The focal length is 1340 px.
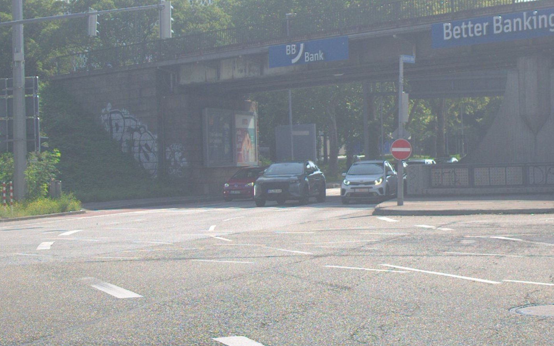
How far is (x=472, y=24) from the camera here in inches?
1886

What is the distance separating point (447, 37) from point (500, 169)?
24.3 ft

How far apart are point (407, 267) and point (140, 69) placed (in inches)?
1981

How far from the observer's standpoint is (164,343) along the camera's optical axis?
9847 mm

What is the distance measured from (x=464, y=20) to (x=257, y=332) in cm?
3932

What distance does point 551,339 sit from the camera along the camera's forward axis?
31.8 feet

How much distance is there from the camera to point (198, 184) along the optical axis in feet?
206

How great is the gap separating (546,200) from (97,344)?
98.4 feet

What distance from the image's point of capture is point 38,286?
14.8 metres

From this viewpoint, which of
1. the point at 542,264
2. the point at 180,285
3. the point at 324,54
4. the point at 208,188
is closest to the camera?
the point at 180,285

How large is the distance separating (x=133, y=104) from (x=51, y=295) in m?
53.0

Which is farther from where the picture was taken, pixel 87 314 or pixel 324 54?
pixel 324 54

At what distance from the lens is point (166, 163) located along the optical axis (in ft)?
209

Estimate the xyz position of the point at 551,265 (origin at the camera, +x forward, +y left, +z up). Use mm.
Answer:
(16561, -3375, -1122)

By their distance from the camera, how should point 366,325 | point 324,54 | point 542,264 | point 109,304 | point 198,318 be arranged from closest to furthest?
point 366,325, point 198,318, point 109,304, point 542,264, point 324,54

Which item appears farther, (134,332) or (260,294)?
(260,294)

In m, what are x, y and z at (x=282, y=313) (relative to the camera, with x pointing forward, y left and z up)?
(11.40, -0.05, -1.18)

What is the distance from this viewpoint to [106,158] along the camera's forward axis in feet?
212

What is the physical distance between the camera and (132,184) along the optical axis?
62.8 meters

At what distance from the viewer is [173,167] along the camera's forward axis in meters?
63.9

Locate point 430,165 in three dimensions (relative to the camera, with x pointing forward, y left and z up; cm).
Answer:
(4527, -518, 25)

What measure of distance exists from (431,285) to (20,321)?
4.33m
